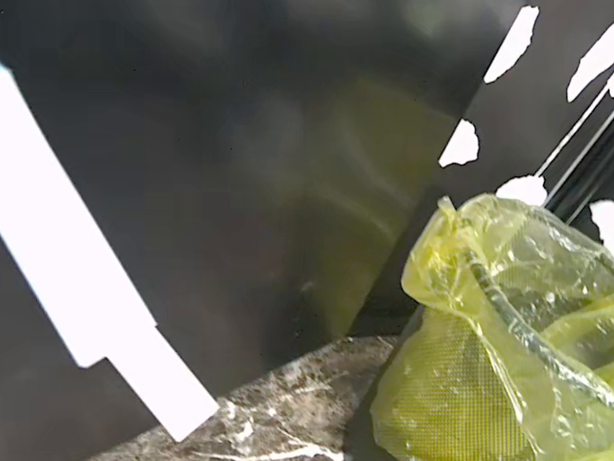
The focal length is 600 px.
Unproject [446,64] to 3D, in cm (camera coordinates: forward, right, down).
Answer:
(28.3, 6.7, -7.2)

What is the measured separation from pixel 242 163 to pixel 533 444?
0.308m

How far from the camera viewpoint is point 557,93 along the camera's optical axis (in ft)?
2.154

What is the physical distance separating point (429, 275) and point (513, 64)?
0.258 m

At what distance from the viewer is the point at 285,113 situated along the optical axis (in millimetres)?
236

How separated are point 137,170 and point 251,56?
0.051 m

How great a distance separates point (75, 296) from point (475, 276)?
333 millimetres

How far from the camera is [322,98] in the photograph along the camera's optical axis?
24.3 cm

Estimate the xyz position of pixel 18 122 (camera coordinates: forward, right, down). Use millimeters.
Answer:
(169, -72, -25)

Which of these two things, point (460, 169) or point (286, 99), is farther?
point (460, 169)

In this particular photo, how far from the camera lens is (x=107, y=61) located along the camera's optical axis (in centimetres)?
17.7

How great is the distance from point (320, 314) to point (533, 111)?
0.416 m

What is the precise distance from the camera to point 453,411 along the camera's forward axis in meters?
0.507

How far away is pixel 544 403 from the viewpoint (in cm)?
40.5

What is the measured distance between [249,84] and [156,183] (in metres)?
0.045

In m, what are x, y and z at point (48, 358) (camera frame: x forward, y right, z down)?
(0.240, -0.095, 0.046)

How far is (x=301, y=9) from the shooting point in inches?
8.18

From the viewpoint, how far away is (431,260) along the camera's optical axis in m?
0.477

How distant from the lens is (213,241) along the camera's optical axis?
25.8 centimetres
